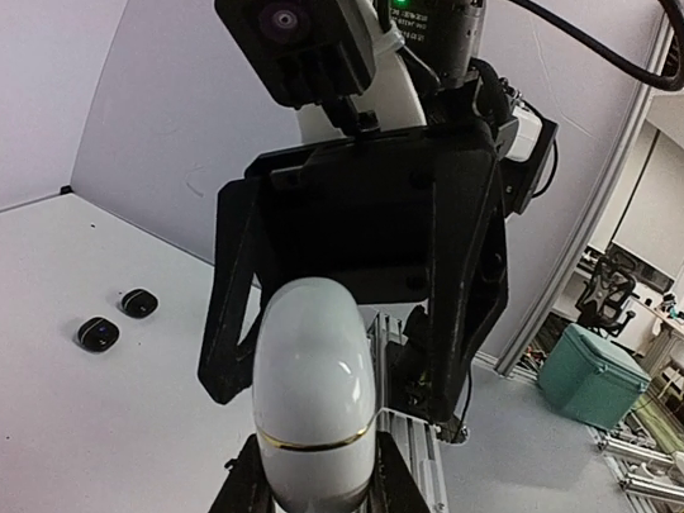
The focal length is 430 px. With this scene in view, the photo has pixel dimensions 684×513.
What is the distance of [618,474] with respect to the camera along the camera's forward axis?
660mm

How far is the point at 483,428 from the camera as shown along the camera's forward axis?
2.165ft

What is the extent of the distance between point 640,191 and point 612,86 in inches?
176.64

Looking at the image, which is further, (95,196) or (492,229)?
(95,196)

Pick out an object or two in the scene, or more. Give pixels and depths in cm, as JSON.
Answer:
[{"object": "table", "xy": [4, 316], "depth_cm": 41.7}, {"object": "white charging case", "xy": [310, 397], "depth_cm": 6.6}]

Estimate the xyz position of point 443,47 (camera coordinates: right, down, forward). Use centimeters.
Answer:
(5.1, -10.1, 18.8)

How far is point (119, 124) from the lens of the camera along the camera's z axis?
775 mm

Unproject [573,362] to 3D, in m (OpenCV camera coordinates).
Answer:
(0.495, 0.232, 0.818)

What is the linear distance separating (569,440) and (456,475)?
0.36 metres

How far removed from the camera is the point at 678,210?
4.12m

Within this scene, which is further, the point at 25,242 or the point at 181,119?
the point at 181,119

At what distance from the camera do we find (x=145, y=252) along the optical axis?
0.73m

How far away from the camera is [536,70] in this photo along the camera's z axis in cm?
71.1

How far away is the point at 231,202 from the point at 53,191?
850 mm

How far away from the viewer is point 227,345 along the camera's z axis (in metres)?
0.13

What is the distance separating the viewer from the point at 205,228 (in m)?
0.84

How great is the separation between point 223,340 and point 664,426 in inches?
185.04

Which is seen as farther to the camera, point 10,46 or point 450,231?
point 10,46
